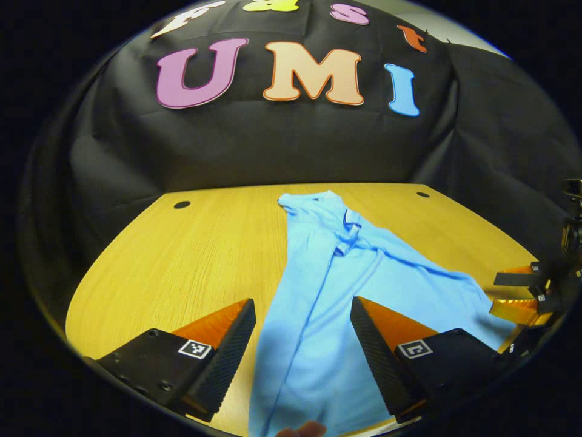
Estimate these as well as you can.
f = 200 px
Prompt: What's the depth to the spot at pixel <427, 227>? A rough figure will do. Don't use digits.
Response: thirty-eight centimetres

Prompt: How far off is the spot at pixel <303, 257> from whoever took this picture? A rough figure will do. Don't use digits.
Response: twenty-nine centimetres

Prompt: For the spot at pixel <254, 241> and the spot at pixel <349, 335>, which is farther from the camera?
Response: the spot at pixel <254, 241>

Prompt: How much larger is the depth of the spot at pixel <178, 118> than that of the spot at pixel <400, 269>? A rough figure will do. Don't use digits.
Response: twenty-one centimetres

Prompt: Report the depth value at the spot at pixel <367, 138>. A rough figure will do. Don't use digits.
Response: fifty-nine centimetres

